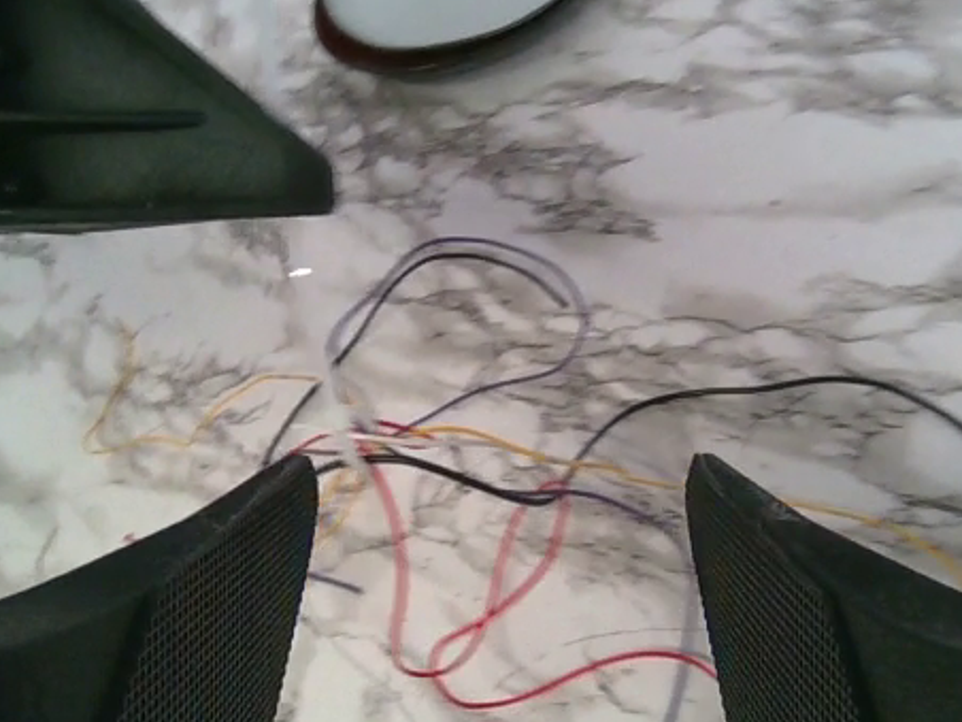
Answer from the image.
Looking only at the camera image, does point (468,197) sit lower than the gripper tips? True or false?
false
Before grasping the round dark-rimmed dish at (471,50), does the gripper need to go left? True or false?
true
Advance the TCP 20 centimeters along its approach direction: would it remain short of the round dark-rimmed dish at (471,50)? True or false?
true
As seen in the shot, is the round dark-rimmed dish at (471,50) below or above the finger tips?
above
